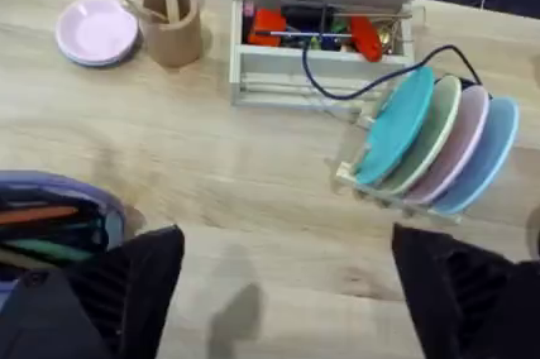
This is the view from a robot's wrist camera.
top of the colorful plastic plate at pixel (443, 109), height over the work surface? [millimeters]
117

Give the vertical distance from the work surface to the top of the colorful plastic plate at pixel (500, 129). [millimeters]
118

